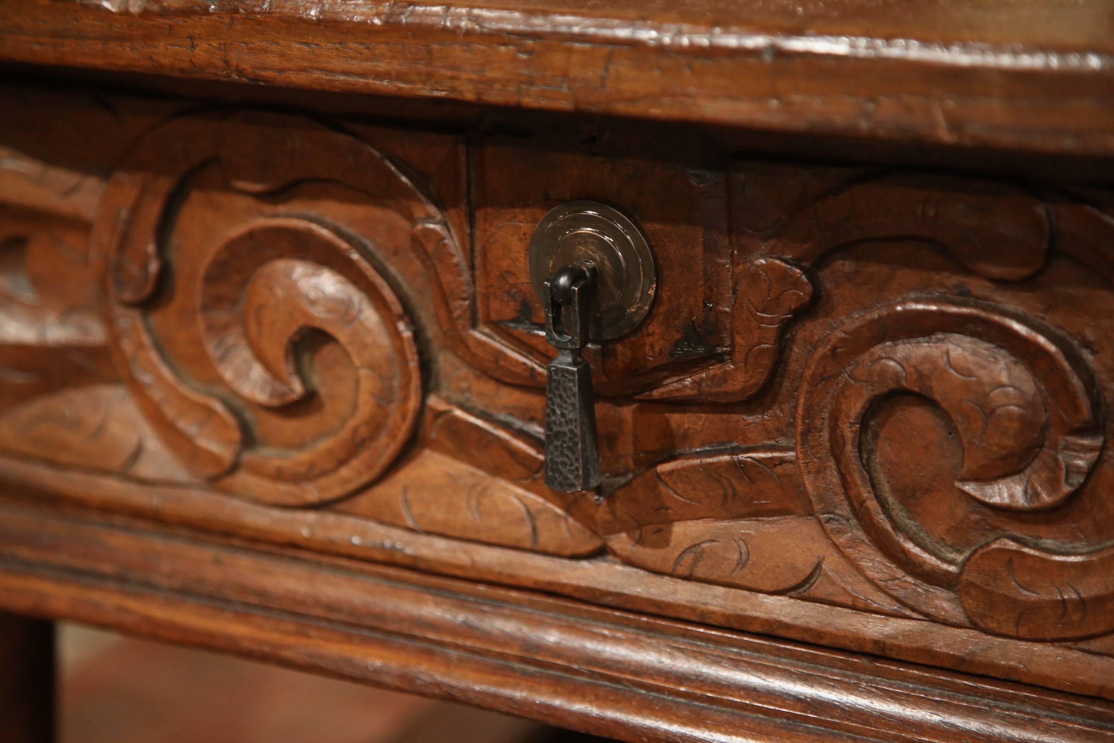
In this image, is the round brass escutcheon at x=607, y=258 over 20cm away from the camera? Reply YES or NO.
YES
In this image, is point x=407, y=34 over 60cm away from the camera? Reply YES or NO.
NO
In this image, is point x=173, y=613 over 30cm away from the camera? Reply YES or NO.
YES
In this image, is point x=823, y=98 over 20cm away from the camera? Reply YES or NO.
YES
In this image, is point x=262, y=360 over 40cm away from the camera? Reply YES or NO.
YES
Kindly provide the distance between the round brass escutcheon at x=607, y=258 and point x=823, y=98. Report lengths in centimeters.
They're about 8.7cm apart.
